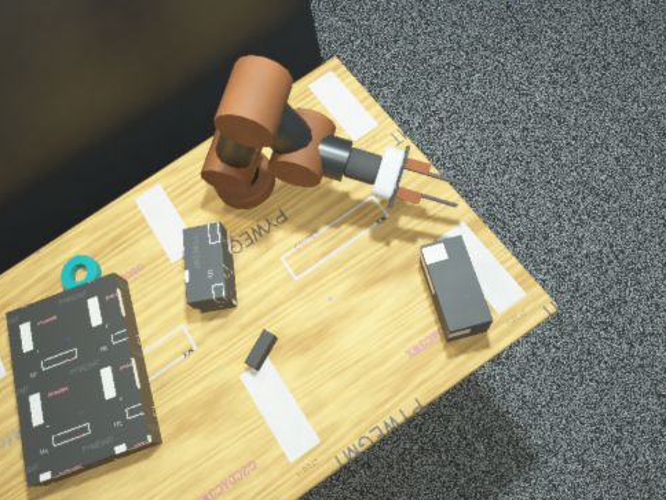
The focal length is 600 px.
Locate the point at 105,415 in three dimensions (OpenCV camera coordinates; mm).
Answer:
(-340, 247, 898)

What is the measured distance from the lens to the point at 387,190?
0.870 meters

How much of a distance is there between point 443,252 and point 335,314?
199mm

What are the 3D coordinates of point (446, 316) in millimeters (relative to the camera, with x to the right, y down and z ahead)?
(160, 92, 864)

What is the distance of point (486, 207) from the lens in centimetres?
180.8

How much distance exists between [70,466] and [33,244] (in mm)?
496

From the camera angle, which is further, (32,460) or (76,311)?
(76,311)

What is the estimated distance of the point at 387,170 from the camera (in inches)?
34.17

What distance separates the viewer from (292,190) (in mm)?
1045

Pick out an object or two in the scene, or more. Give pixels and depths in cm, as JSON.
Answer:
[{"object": "block", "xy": [260, 350], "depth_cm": 92.9}, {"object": "box", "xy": [454, 288], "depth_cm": 87.5}]

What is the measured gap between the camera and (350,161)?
2.854 ft

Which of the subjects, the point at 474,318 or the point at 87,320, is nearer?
the point at 474,318

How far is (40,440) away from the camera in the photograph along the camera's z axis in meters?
0.897

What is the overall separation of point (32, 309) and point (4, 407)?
166 millimetres

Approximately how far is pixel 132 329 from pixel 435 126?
4.152 feet

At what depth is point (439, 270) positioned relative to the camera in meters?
0.887

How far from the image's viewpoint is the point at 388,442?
63.80 inches
